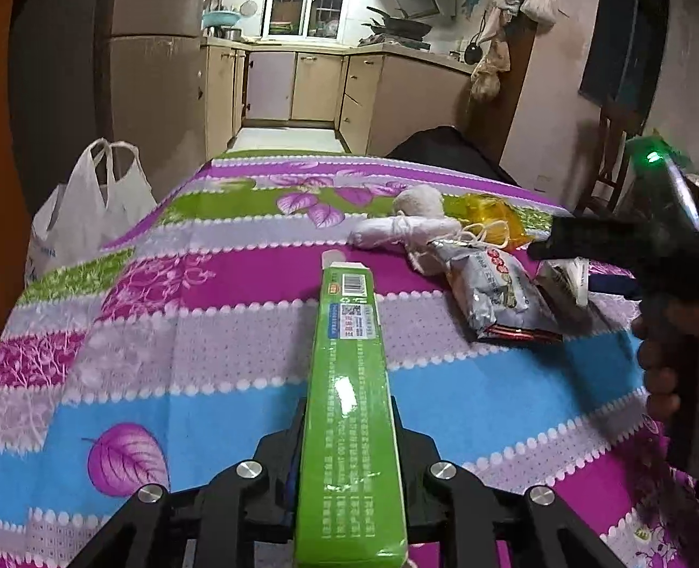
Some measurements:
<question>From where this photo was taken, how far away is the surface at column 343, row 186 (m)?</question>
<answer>0.357</answer>
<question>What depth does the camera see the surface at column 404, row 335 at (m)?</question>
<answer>0.194</answer>
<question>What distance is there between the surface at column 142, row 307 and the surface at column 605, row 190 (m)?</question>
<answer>2.100</answer>
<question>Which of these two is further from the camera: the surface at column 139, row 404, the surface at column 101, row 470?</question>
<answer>surface at column 139, row 404</answer>
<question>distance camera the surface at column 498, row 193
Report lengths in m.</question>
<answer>0.443</answer>
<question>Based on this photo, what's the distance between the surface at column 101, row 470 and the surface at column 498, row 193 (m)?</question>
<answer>0.525</answer>
